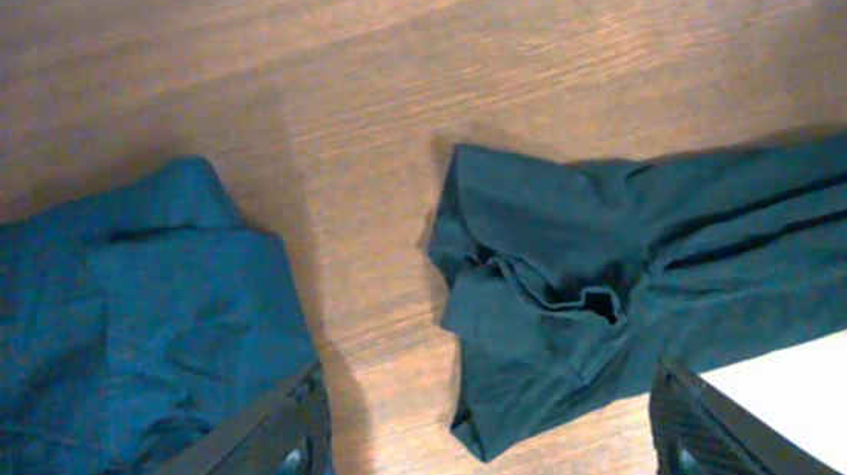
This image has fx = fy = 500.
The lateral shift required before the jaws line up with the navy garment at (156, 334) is 25 cm left.
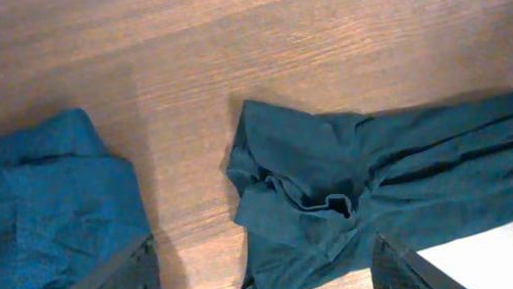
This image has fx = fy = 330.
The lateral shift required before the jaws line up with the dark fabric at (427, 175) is 19 cm right.
